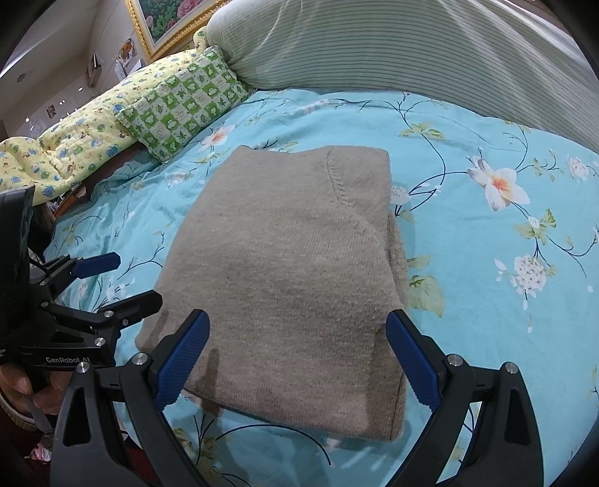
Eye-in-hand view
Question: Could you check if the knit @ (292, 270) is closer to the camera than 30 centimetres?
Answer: Yes

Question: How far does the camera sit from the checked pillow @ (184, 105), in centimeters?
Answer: 45.1 centimetres

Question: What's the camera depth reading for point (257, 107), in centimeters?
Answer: 47.9 centimetres

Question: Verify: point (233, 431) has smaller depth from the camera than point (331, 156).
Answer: Yes

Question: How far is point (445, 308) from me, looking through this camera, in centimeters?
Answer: 16.1 centimetres

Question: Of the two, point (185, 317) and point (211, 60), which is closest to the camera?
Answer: Point (185, 317)

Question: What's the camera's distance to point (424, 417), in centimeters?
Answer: 11.4 centimetres

